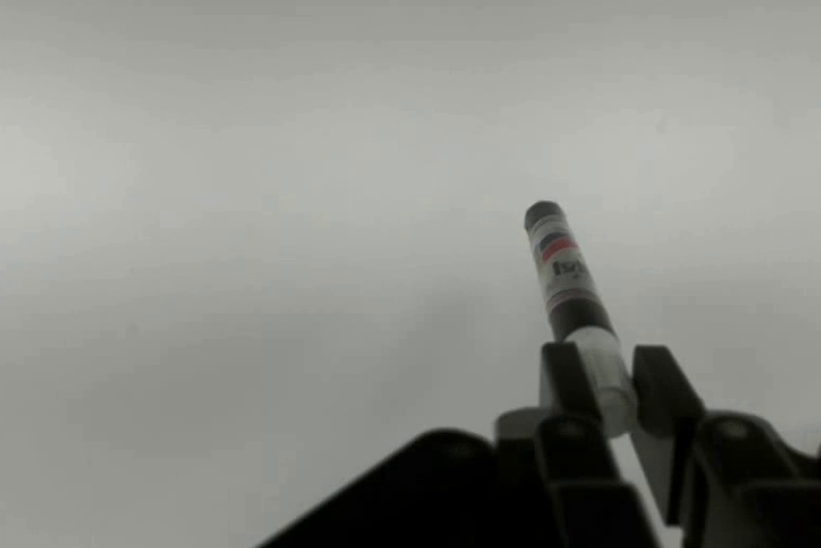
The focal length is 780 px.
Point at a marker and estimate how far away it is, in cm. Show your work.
Pixel: (577, 317)
Endpoints: (551, 330), (604, 308)
Apparent span = sqrt((604 - 551)^2 + (330 - 308)^2) = 57 px
Physical span: about 1.4 cm
Distance = focal length * physical span / apparent span = 780 * 1.4 / 57 = 19.2 cm
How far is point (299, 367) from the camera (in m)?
0.41
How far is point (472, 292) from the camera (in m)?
0.41
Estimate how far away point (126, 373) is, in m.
0.41
